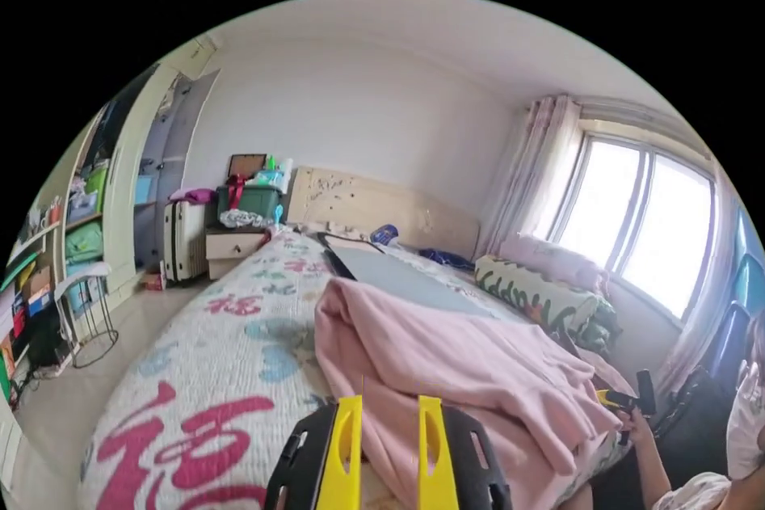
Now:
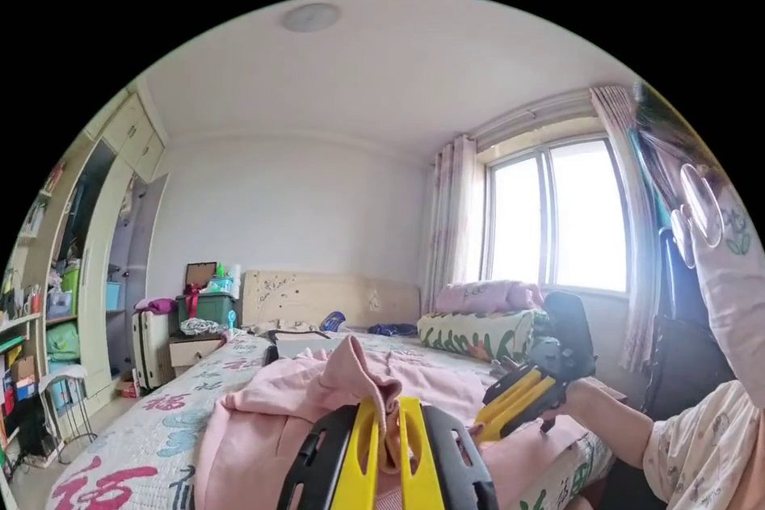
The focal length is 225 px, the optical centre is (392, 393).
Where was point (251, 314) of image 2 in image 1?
[299, 212]
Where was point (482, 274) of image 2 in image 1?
[552, 233]
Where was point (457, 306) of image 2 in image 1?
[523, 259]
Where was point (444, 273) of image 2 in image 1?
[514, 219]
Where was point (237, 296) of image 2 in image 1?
[285, 191]
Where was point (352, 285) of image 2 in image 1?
[412, 202]
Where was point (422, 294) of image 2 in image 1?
[483, 230]
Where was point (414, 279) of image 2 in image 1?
[478, 213]
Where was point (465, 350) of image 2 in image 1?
[521, 306]
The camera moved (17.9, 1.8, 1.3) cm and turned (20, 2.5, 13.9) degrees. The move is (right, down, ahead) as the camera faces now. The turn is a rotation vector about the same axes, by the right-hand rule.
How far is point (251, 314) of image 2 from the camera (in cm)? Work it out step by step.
Match in image 1: (299, 212)
Lens distortion: too large to triangulate
Depth ≈ 194.9 cm
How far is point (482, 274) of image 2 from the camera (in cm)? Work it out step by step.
Match in image 1: (552, 233)
Lens distortion: too large to triangulate
Depth ≈ 210.7 cm
